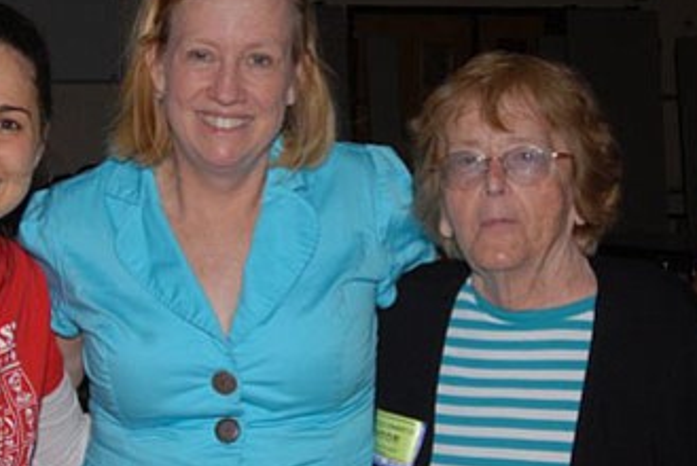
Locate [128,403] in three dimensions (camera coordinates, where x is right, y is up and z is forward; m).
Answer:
(-0.29, -0.22, 2.12)

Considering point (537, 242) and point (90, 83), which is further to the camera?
point (90, 83)

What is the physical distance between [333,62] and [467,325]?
1104cm

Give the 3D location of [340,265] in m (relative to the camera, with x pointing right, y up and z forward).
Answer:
(-0.01, -0.04, 2.20)

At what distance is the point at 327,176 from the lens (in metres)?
2.29

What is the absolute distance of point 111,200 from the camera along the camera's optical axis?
2233mm

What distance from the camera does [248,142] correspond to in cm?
214

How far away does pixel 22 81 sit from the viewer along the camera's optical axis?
2089 millimetres

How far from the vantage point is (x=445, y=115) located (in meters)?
2.21

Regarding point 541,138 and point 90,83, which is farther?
point 90,83

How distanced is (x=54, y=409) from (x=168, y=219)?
34cm

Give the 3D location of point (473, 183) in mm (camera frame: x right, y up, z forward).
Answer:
(167, 66, 2172)

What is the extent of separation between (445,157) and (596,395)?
1.25 feet

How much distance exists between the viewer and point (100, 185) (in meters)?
2.26

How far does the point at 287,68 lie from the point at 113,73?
10.6m

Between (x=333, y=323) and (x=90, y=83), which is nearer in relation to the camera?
(x=333, y=323)

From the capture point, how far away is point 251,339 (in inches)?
83.5

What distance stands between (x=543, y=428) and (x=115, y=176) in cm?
69

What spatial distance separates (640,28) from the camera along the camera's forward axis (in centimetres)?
1450

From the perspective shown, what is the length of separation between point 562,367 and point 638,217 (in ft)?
40.3

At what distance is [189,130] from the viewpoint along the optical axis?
2.14 meters
